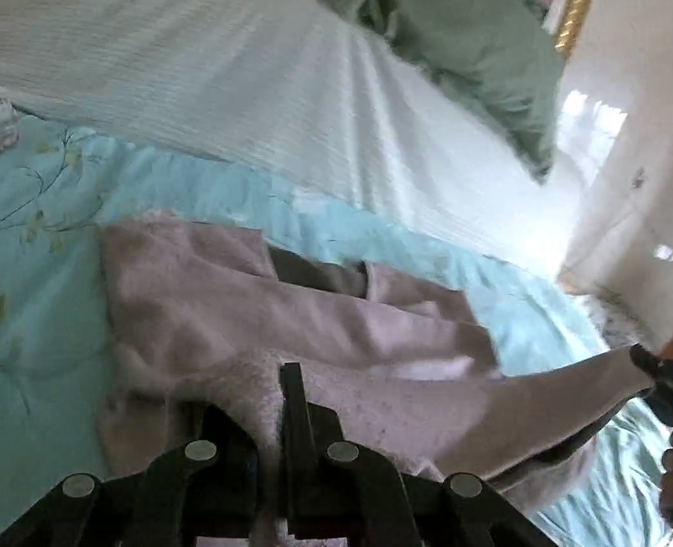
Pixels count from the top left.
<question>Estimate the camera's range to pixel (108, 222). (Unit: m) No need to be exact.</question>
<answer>That's 0.34 m.</answer>
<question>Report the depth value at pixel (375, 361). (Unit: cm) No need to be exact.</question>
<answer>41 cm from the camera.</answer>
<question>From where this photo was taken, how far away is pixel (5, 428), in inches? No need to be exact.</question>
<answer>7 in or so.</answer>
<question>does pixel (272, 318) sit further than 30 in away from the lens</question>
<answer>no</answer>
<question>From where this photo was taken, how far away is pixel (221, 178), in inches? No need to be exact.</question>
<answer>I'd estimate 19 in.</answer>
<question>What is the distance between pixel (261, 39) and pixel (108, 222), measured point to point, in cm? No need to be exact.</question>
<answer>I'd say 31 cm.</answer>
